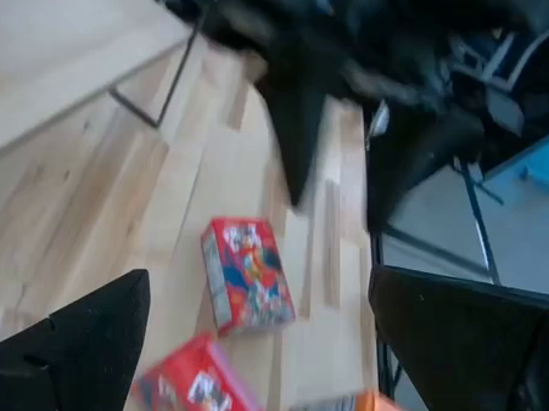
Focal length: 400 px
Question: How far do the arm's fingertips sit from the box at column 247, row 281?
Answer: 30.5 centimeters

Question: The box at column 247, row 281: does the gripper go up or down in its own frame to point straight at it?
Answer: down

